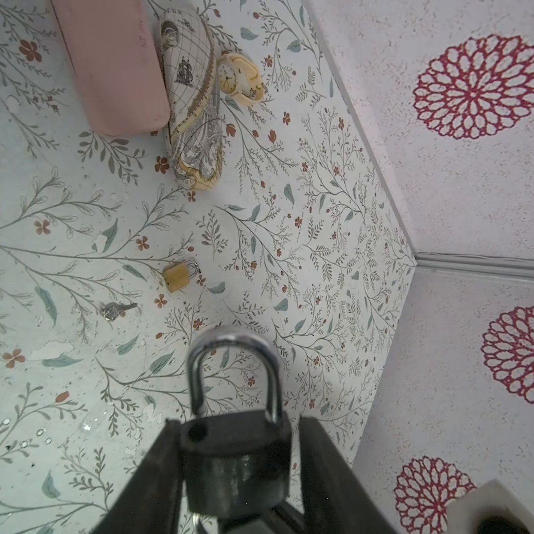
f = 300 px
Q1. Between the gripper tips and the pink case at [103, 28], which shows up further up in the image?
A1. the pink case at [103, 28]

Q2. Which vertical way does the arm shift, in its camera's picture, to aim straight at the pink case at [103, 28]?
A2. up

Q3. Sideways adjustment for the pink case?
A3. left 11.0cm

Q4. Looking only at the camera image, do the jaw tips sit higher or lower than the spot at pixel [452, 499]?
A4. higher

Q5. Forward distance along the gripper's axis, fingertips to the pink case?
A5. 23.3cm

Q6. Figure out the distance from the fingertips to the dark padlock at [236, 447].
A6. 0.8cm

